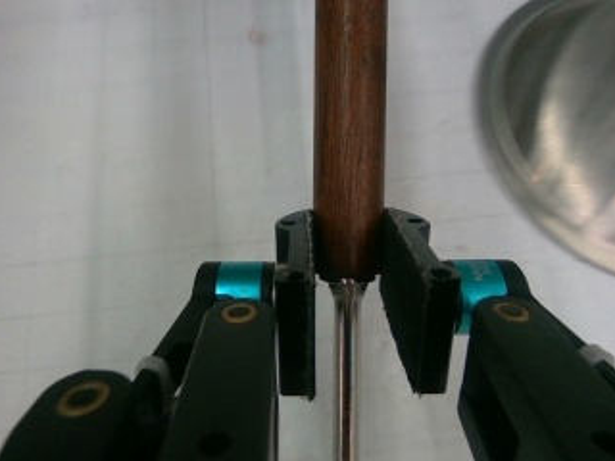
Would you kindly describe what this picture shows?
Two black gripper jaws with teal accents are positioned around a dark brown handle attached to a thin metal rod, with part of a round, shiny metal object at the right on a whitish surface.

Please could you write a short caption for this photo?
A robotic gripper holds a utensil with a brown wooden handle above a pale surface.

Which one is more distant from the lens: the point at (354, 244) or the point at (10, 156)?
the point at (10, 156)

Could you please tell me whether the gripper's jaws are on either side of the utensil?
Yes, there is a jaw on each side of it.

